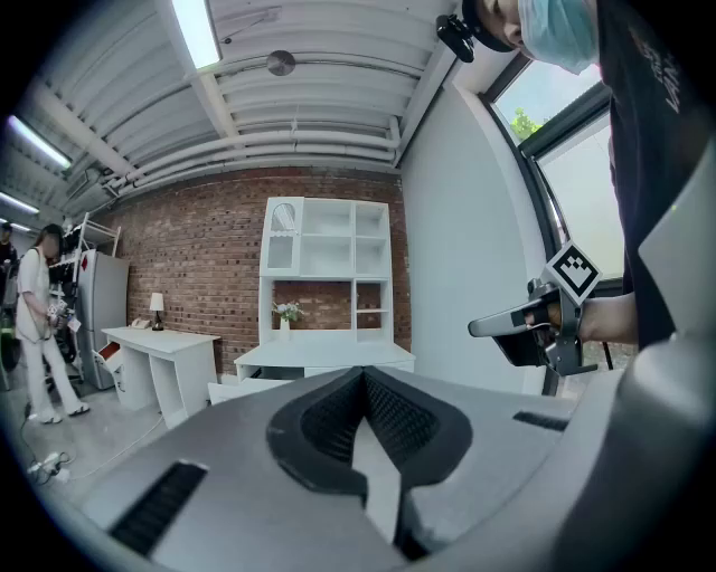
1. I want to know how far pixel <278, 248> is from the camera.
119.1 cm
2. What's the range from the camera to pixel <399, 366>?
89.2 cm
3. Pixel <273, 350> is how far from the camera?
102.7 cm
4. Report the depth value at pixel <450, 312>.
111.8 cm
